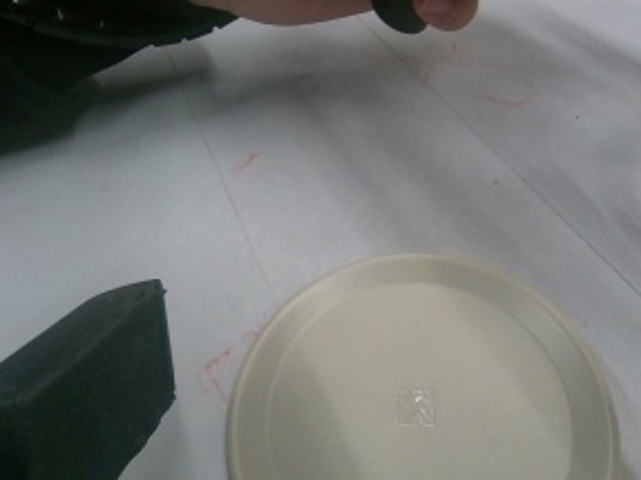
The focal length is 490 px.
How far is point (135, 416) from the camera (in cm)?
7.3
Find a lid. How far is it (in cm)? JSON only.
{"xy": [423, 418], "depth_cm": 10.1}
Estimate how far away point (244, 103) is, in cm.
20.3
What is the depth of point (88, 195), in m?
0.177
